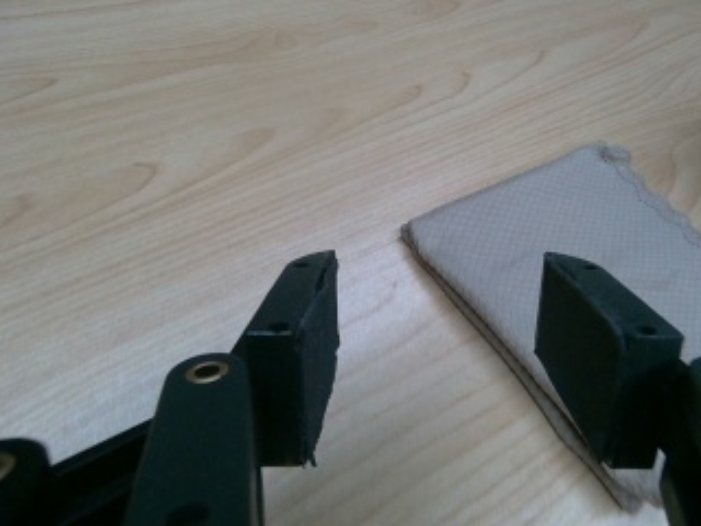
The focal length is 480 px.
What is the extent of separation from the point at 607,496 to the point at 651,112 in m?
0.222

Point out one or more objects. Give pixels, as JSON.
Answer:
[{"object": "cloth", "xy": [605, 257]}]

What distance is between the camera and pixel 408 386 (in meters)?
0.153

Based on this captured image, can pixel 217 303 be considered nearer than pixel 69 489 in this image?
No

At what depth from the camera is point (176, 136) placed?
20.2cm

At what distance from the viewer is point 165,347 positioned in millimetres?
152

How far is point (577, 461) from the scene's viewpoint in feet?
0.477

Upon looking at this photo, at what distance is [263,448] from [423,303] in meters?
0.106

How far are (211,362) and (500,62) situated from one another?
259 mm

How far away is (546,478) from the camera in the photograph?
0.141 meters

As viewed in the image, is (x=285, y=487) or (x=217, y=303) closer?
(x=285, y=487)

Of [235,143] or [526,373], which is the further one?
[235,143]

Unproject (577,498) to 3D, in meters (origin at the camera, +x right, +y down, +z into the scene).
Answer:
(0.069, 0.072, 0.139)

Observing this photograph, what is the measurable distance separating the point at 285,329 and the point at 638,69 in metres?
0.316

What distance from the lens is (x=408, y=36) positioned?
0.882 feet

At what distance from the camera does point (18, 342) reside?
0.485 feet

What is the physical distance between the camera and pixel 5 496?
54 mm

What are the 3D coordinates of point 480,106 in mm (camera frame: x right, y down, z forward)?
(68, -81, 242)
